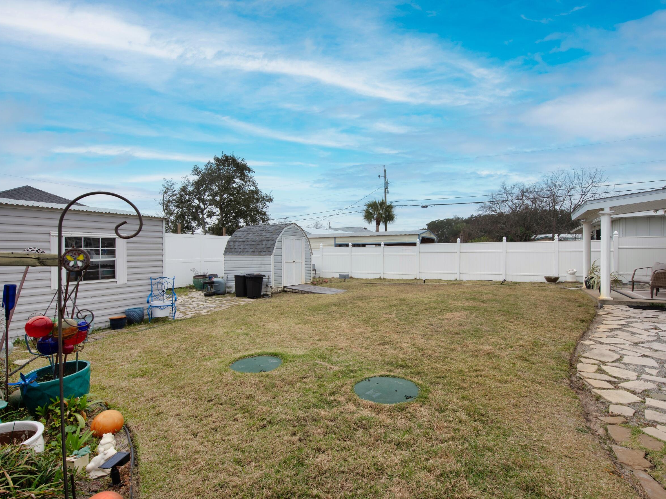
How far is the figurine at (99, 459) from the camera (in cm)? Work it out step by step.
Endpoints: (113, 434), (90, 478)
Actual size ≈ 30.9 cm
Size in the image = √((113 − 90)² + (478 − 434)²) = 50 px
Focal length ≈ 310 px
Distance = focal length × actual size ÷ size in the image = 310 × 30.9 ÷ 50 = 191.6 cm
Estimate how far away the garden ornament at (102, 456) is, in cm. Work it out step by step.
Endpoints: (112, 434), (90, 478)
Actual size ≈ 31.1 cm
Size in the image = √((112 − 90)² + (478 − 434)²) = 49 px
Distance = focal length × actual size ÷ size in the image = 310 × 31.1 ÷ 49 = 196.8 cm
